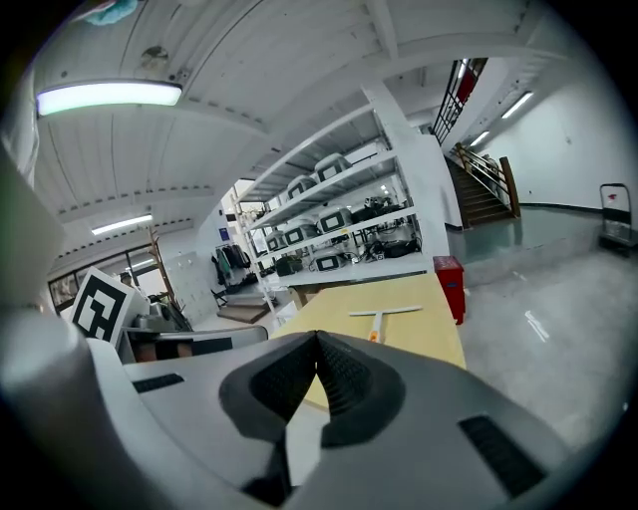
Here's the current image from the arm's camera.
Pixel x=389, y=172 is less than 300 centimetres from camera, true? -> yes
Give the depth of pixel x=423, y=280 relative to the camera. (Unit: centimetres) Round it. Don't use digits. -> fifty-four centimetres
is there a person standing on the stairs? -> no, the stairs are empty.
For this image, determine the depth of pixel x=184, y=331. (Unit: centimetres) Round it. Don't use digits. -> one hundred three centimetres
How far away does the squeegee @ x=378, y=324 sit from the point where this was shot? (Unit: centimetres) Round it. Don't use digits. -> thirty-eight centimetres
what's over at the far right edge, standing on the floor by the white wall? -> a platform hand cart
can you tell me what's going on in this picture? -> a fisheye view over a closed dark gripper facing a yellow tabletop with a t-shaped tool on it, in a big white workshop-like room with loaded shelves, a staircase and a red bin.
